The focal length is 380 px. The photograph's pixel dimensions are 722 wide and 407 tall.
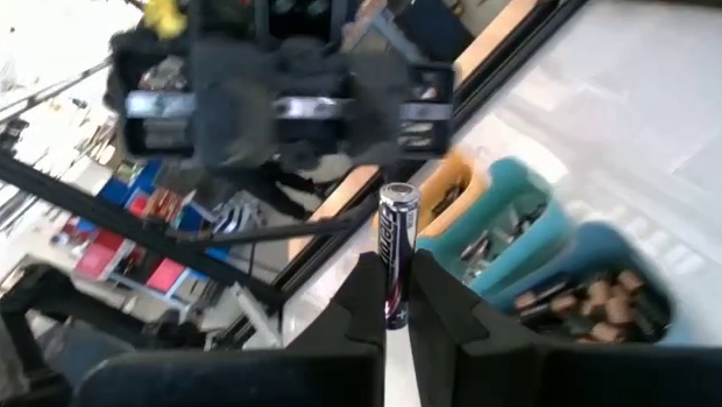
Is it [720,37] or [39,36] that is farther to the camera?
[39,36]

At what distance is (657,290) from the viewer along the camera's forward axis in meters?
0.27

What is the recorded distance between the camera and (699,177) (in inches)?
12.20

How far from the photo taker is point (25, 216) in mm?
3528

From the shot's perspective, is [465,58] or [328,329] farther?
[465,58]

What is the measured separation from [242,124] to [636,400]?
175mm

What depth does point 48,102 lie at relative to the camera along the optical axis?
12.078 feet

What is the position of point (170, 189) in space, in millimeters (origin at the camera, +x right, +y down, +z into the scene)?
(-1815, -133, 3558)

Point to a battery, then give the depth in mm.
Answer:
(395, 259), 102 mm

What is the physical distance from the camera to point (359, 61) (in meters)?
0.20

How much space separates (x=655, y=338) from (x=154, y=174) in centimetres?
394.3

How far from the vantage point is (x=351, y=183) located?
0.82 meters

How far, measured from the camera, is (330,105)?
8.20 inches

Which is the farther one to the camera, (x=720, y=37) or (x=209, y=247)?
(x=209, y=247)

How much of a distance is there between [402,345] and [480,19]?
8.556 feet

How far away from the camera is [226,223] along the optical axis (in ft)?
12.16

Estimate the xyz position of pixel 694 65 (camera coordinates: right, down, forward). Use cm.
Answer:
(32.1, -13.2, 36.4)

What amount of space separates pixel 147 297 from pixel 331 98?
388.7cm
